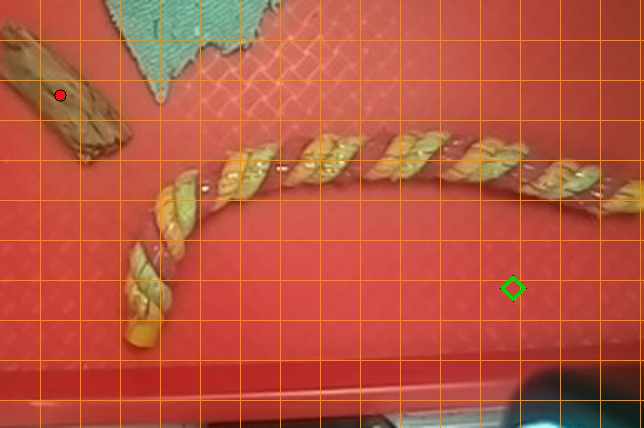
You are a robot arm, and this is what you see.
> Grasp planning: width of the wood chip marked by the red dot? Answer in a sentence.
A grasp on the wood chip marked by the red dot requires a jaw opening of about 2.3 cm.
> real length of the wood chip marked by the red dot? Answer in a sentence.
Taking its longest dimension, the wood chip marked by the red dot measures about 6.1 cm.
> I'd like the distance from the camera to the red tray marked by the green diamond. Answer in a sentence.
Looking through the camera, the red tray marked by the green diamond is about 27.0 cm away.
